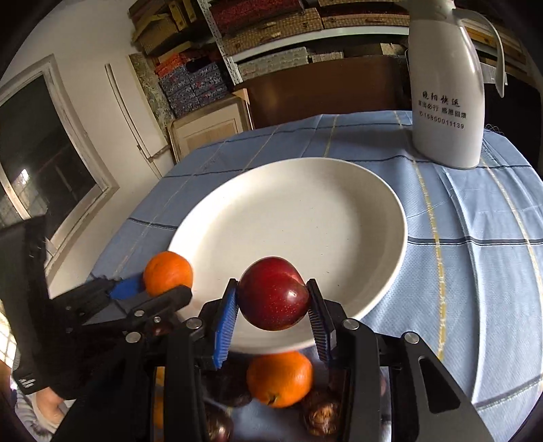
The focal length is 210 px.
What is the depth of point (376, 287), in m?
0.132
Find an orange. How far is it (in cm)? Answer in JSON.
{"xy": [280, 379], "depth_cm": 10.6}
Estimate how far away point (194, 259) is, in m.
0.237
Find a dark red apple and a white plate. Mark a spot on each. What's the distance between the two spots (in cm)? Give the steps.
Dark red apple: at (272, 292), depth ≈ 9.8 cm
White plate: at (326, 215), depth ≈ 23.6 cm
Gap across the image ≈ 7.8 cm
Depth gap = 23.6 − 9.8 = 13.8 cm
Straight-line distance = √(gap across the image² + depth gap²) = √(7.8² + 13.8²) = 15.9 cm
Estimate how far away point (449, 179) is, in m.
0.215
